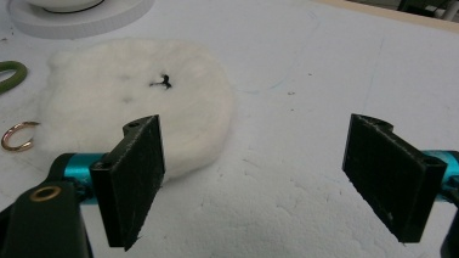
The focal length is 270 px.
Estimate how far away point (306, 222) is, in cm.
15.3
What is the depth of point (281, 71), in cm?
24.4
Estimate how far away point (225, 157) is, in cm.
18.3
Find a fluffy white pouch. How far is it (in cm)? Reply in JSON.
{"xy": [107, 89], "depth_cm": 19.4}
